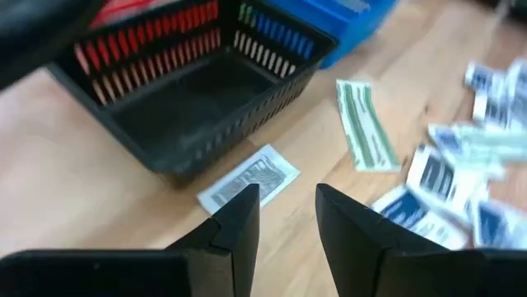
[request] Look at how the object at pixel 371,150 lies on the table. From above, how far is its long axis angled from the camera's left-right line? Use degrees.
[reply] 86
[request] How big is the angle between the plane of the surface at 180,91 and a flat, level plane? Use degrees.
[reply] 1
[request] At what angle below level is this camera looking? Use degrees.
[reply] 52
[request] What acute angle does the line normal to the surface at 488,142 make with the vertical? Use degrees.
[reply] 2
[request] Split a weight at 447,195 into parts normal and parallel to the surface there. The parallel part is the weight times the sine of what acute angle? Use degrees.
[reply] 1
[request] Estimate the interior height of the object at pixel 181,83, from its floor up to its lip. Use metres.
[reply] 0.05
